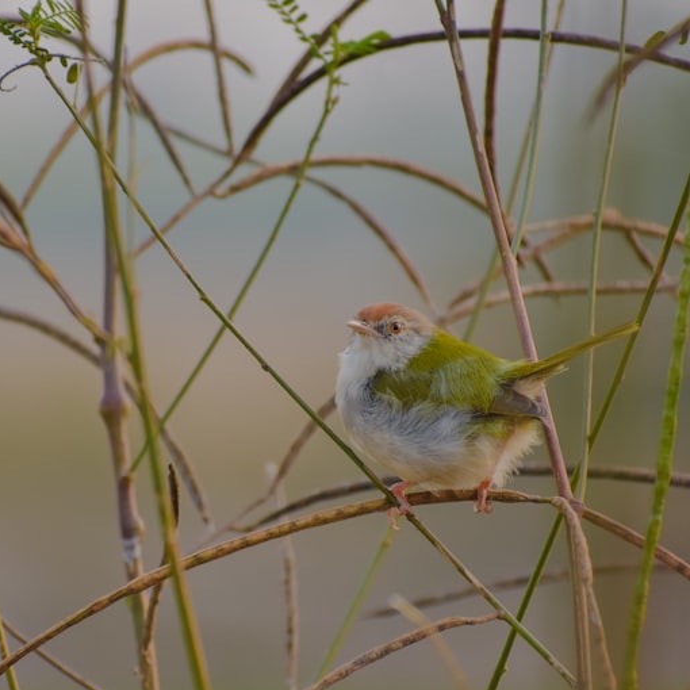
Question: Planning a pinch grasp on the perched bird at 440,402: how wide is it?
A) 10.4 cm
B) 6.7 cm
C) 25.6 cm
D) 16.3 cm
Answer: B

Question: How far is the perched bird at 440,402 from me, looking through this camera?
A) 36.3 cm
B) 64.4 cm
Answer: B

